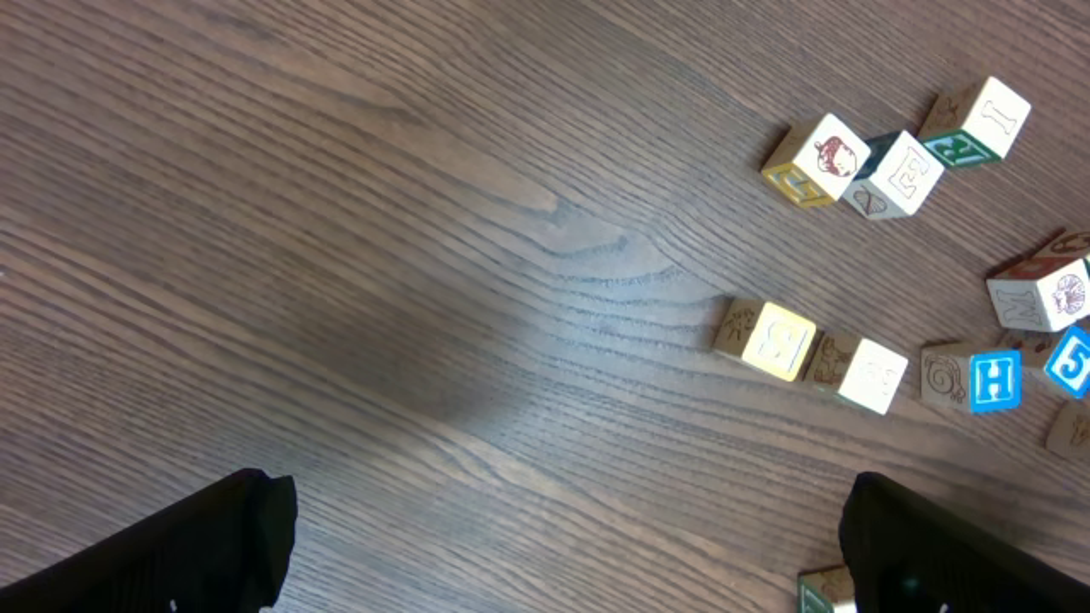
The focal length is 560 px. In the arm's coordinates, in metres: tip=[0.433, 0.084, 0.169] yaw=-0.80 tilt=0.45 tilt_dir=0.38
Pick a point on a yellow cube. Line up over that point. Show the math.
Yellow cube: pixel (767, 338)
Where the gripper would land: (478, 362)
Error right in the picture ≈ 0.133 m
Error up in the picture ≈ 0.014 m
Picture right, in the arm's axes = (cos(yaw), sin(yaw)) = (cos(-0.80), sin(-0.80)) = (0.697, -0.717)
Picture up, in the arm's axes = (-sin(yaw), cos(yaw)) = (0.717, 0.697)
Move = error right · picture right + error up · picture up = 0.133 · (0.697, -0.717) + 0.014 · (0.717, 0.697) = (0.103, -0.086) m
New position = tip + move = (0.433, 0.084) + (0.103, -0.086) = (0.536, -0.002) m
Length of the move = √(0.103² + (-0.086)²) = 0.134 m
Lined up before the move (within 0.02 m)? 0.134 ≥ 0.02, so no
